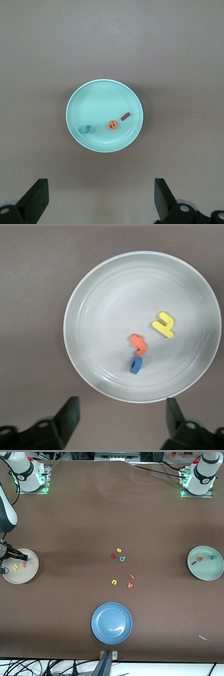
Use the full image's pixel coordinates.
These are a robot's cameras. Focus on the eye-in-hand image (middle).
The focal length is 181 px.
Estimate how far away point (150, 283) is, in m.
0.224
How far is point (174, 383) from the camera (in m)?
0.262
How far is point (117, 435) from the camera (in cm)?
30.9
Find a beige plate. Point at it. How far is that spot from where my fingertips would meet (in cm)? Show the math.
Where the fingertips would meet: at (124, 404), depth ≈ 16.4 cm
Beige plate: at (103, 301), depth ≈ 23.0 cm
Forward = object depth - fingertip depth = 23.0 - 16.4 = 6.6 cm
Right of the fingertips ≈ -3.1 cm
Down from the fingertips ≈ -10.7 cm
Distance = √(forward² + right² + down²) = √(6.6² + (-3.1)² + (-10.7)²) = 12.9 cm
